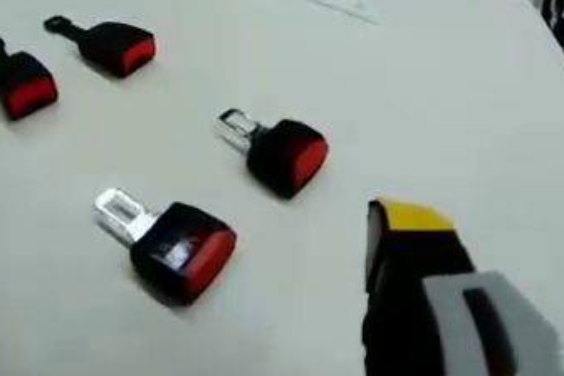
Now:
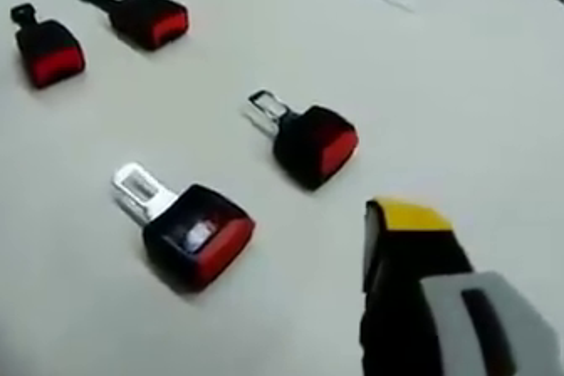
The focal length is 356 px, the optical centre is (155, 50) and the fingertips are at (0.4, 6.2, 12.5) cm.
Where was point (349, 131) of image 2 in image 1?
[319, 141]
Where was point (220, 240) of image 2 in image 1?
[205, 254]
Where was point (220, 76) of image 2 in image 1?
[190, 98]
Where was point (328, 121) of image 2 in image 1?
[298, 133]
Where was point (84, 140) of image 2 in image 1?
[63, 168]
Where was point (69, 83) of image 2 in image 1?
[43, 113]
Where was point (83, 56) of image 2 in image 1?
[55, 86]
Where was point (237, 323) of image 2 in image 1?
[225, 332]
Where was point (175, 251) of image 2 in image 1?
[164, 267]
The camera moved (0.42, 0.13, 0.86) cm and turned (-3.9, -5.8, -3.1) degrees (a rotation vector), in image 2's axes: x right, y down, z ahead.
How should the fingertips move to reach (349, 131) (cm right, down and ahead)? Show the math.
Match in image 1: (319, 141)
Lens distortion: too large to triangulate
Depth ≈ 20.8 cm
Right of the camera ≈ 13.0 cm
Down from the camera ≈ 5.4 cm
From the fingertips = (right, down, depth) - fingertips = (13.0, 5.4, 20.8) - (0.4, 6.2, 12.5) = (12.6, -0.8, 8.3) cm
If I closed now, would that point be between the fingertips? no
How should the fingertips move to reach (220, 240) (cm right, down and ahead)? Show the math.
Match in image 1: (205, 254)
Lens distortion: too large to triangulate
Depth ≈ 15.8 cm
Right of the camera ≈ 3.2 cm
Down from the camera ≈ 9.6 cm
From the fingertips = (right, down, depth) - fingertips = (3.2, 9.6, 15.8) - (0.4, 6.2, 12.5) = (2.8, 3.4, 3.3) cm
If I closed now, would that point be between the fingertips? no
